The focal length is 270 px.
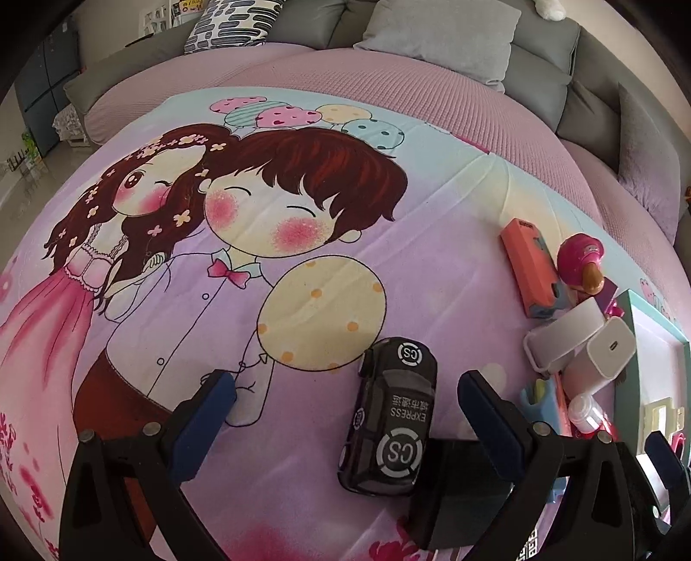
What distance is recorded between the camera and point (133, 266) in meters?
0.13

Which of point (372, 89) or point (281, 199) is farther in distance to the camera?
point (372, 89)

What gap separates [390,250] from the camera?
14.8 centimetres

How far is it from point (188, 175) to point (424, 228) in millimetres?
174

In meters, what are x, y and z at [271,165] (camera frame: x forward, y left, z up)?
(0.170, 0.053, 0.096)

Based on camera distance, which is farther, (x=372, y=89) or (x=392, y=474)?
(x=372, y=89)

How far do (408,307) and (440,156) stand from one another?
0.517ft

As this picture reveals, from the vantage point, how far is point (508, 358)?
12.7cm

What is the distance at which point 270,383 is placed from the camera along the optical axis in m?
0.11

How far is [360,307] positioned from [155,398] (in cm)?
11.5

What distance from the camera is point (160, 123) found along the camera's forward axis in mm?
201

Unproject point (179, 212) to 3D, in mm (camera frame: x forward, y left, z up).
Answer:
(147, 111, 57)

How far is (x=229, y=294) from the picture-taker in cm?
13.0

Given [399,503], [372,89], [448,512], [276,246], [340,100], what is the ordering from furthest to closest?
[372,89] → [340,100] → [276,246] → [399,503] → [448,512]

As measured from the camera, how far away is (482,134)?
0.884 ft

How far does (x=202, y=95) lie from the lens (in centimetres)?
25.0

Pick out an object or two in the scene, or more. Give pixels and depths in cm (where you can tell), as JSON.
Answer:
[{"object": "dark cabinet", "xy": [48, 95]}, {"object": "black plug adapter", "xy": [458, 492], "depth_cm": 7.3}, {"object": "black toy car", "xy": [395, 417], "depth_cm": 8.7}, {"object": "cartoon blanket", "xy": [302, 268], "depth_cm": 14.0}]

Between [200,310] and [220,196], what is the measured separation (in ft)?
0.26
